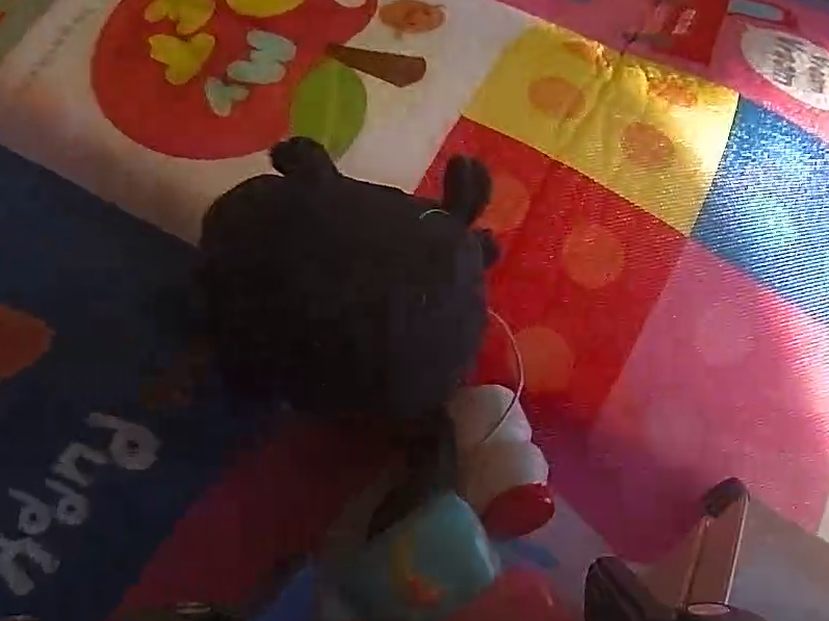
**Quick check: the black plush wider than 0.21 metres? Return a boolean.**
false

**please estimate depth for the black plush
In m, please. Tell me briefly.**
Around 0.20 metres.

